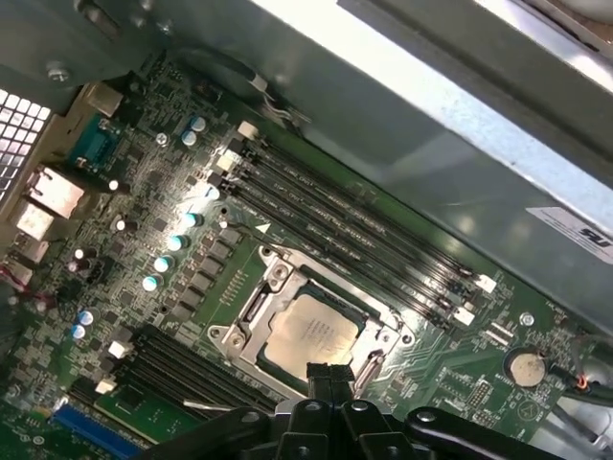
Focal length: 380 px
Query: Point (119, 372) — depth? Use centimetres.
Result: 20.7 cm
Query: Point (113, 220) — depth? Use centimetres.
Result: 21.2 cm
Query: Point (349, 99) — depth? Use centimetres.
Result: 12.0 cm
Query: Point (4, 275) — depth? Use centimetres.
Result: 20.0 cm
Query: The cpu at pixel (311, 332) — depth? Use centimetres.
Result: 21.1 cm
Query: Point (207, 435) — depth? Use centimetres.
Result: 9.9 cm
